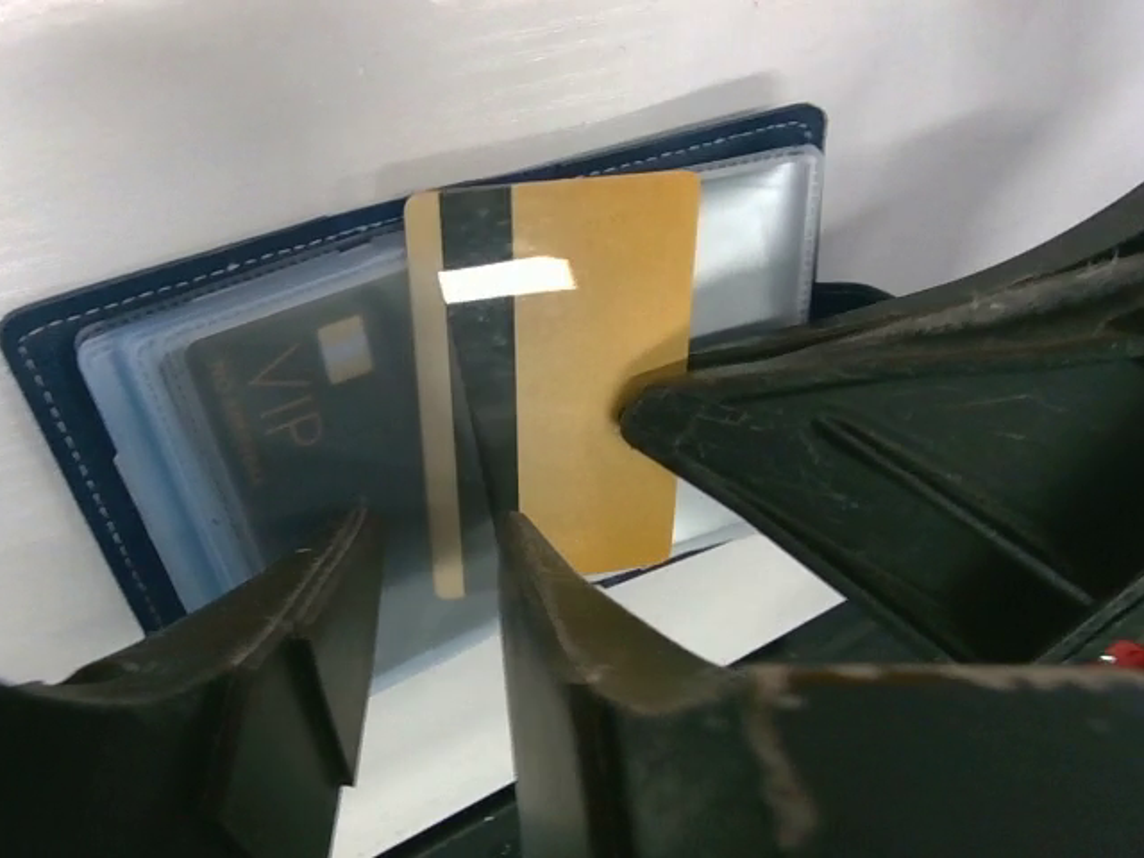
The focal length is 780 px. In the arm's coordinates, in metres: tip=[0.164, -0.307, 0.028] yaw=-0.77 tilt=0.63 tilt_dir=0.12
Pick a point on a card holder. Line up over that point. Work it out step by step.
Card holder: pixel (92, 340)
Going straight down, the gripper lands at: (418, 506)
Error right in the image ≈ -0.054 m
Error up in the image ≈ 0.041 m
Image right, in the arm's axes = (cos(yaw), sin(yaw)) = (cos(-0.77), sin(-0.77)) = (0.718, -0.696)
Image up, in the arm's axes = (-sin(yaw), cos(yaw)) = (0.696, 0.718)
Move = error right × image right + error up × image up = -0.054 × (0.718, -0.696) + 0.041 × (0.696, 0.718) = (-0.010, 0.067) m
Target = tip + move = (0.164, -0.307) + (-0.010, 0.067) = (0.154, -0.240) m
Distance to move = √((-0.010)² + 0.067²) = 0.068 m
Already lined up (within 0.02 m)? 0.068 ≥ 0.02, so no
